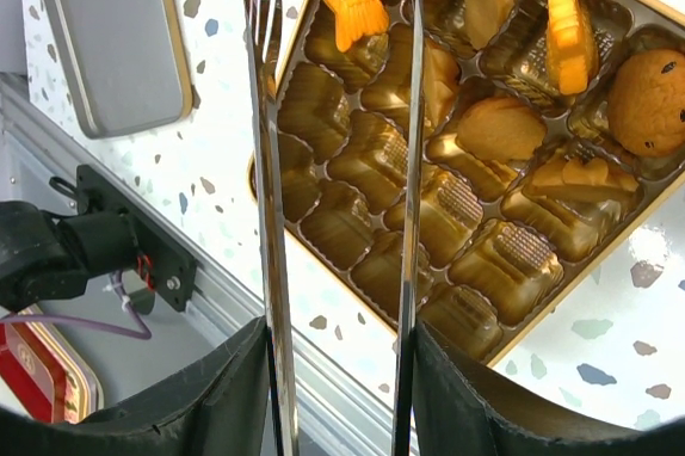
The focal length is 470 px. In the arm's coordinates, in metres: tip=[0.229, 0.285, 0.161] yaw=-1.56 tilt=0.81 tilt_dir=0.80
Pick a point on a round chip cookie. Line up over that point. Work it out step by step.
Round chip cookie: pixel (659, 92)
Where the gripper would land: (477, 248)
Error right in the image: about 0.065 m
Error up in the image: about 0.072 m
Image right, in the arm's axes = (cos(yaw), sin(yaw)) = (cos(-1.56), sin(-1.56)) = (0.011, -1.000)
Image up, in the arm's axes = (-sin(yaw), cos(yaw)) = (1.000, 0.011)
Move = error right * image right + error up * image up = 0.065 * (0.011, -1.000) + 0.072 * (1.000, 0.011) = (0.073, -0.064) m
New position = tip + move = (0.229, 0.285) + (0.073, -0.064) = (0.302, 0.221) m
Distance to move = sqrt(0.073^2 + (-0.064)^2) = 0.097 m
Lined up to begin with (within 0.02 m)? 0.097 >= 0.02, so no
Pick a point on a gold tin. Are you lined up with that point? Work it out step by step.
Gold tin: pixel (505, 253)
Where the gripper would land: (477, 248)
Error right in the image: about 0.007 m
Error up in the image: about -0.008 m
Image right, in the arm's axes = (cos(yaw), sin(yaw)) = (cos(-1.56), sin(-1.56)) = (0.011, -1.000)
Image up, in the arm's axes = (-sin(yaw), cos(yaw)) = (1.000, 0.011)
Move = error right * image right + error up * image up = 0.007 * (0.011, -1.000) + (-0.008) * (1.000, 0.011) = (-0.008, -0.007) m
New position = tip + move = (0.229, 0.285) + (-0.008, -0.007) = (0.221, 0.278) m
Distance to move = sqrt((-0.008)^2 + (-0.007)^2) = 0.011 m
Lined up (within 0.02 m)? 0.011 < 0.02, so yes
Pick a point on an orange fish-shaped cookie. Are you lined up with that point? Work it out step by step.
Orange fish-shaped cookie: pixel (353, 1)
Where the gripper would land: (477, 248)
Error right in the image: about -0.056 m
Error up in the image: about 0.111 m
Image right, in the arm's axes = (cos(yaw), sin(yaw)) = (cos(-1.56), sin(-1.56)) = (0.011, -1.000)
Image up, in the arm's axes = (-sin(yaw), cos(yaw)) = (1.000, 0.011)
Move = error right * image right + error up * image up = -0.056 * (0.011, -1.000) + 0.111 * (1.000, 0.011) = (0.110, 0.057) m
New position = tip + move = (0.229, 0.285) + (0.110, 0.057) = (0.339, 0.342) m
Distance to move = sqrt(0.110^2 + 0.057^2) = 0.124 m
Lined up (within 0.02 m)? 0.124 >= 0.02, so no
